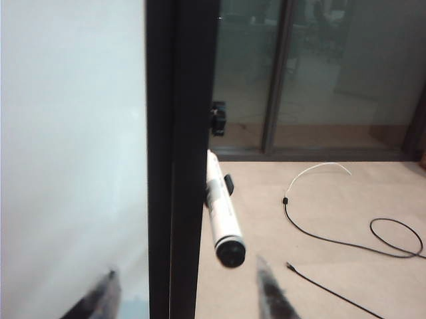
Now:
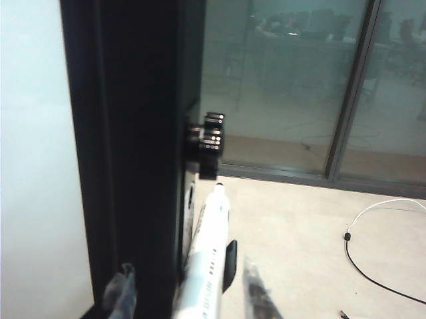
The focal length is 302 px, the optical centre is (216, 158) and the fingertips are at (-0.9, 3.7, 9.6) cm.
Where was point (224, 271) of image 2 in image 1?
[227, 188]
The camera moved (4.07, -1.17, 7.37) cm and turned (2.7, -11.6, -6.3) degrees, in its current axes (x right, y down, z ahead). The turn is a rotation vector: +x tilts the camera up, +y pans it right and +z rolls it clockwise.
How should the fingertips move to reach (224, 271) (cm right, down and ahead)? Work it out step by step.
In image 1: (227, 188)
Lens distortion: small
With the camera's turn undone = (227, 188) rotated by (-2.7, 11.6, 6.3) degrees = (285, 208)
Disparity in y = 208 - 271 = -63 px
Pixels from centre = 208 - 158 = 50 px
Depth = (focal length × move down - pixels from centre × move ahead) / disparity = (302 × (-1.17) - 50 × 7.37) / (-63) = (-353.34 - 368.5) / (-63) = -721.84 / (-63) = 11.5 cm
Right of the camera = (x - centre x) × depth / focal length = (224 - 216) × 11.5 / 302 = 0.3 cm
Down from the camera = (y - centre y) × depth / focal length = (271 - 158) × 11.5 / 302 = 4.3 cm
Offset = (right, down, depth) - fingertips = (0.3, 4.3, 11.5) - (-0.9, 3.7, 9.6) = (1.2, 0.6, 1.9) cm
Between the fingers? maybe
